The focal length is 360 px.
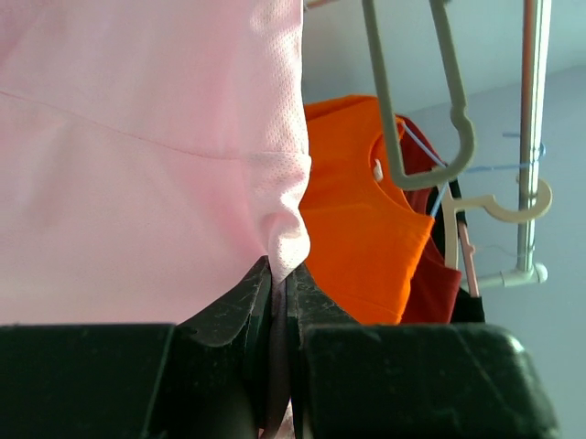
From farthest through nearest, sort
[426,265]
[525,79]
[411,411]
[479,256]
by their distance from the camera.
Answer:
[479,256]
[426,265]
[525,79]
[411,411]

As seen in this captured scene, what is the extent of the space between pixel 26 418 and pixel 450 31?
1.201ft

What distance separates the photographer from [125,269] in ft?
0.559

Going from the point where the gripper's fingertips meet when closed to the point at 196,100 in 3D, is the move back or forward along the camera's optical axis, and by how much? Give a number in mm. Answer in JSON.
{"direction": "forward", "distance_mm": 23}

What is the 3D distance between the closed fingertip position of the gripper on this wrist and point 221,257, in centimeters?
3.0

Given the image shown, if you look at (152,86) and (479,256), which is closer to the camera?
(152,86)

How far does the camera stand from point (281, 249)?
0.383 ft

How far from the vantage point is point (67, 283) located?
17.4 centimetres

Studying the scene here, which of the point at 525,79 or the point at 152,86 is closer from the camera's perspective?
the point at 152,86

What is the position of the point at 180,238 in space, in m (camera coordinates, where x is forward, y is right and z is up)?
(0.167, -0.054, -0.006)

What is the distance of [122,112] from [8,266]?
0.093 meters

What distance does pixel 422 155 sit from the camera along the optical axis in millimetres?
532

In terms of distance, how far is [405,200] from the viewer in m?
0.444

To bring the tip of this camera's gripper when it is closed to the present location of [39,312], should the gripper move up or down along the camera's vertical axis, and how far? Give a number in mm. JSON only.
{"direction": "down", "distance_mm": 26}

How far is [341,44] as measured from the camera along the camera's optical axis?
60.4 cm

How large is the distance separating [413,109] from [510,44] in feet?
0.697

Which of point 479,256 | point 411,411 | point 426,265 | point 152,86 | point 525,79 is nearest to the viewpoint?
point 411,411

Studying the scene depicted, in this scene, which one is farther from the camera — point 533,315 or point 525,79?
point 533,315

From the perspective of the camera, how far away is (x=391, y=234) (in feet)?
1.339

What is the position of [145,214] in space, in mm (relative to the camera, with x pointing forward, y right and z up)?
(173, -73, 5)

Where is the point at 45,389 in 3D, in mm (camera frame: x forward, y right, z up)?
(31, -22, -14)

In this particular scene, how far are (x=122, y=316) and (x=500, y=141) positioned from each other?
80.1 cm

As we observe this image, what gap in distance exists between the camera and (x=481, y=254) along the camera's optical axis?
59.4 centimetres

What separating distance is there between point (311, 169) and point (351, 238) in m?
0.138

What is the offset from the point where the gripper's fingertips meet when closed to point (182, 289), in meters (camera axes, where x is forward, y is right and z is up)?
(0.014, -0.046, -0.013)

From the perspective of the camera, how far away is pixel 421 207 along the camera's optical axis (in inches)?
20.06

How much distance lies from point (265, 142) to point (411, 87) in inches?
27.99
